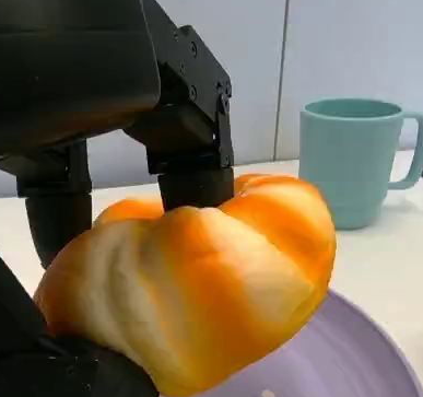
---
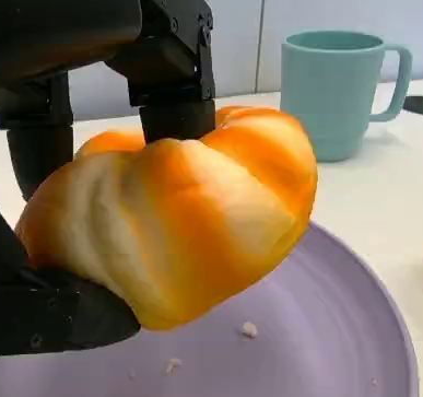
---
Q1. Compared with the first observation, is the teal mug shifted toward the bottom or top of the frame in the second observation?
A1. top

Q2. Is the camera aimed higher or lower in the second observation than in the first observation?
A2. lower

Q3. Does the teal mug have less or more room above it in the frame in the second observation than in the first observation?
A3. less

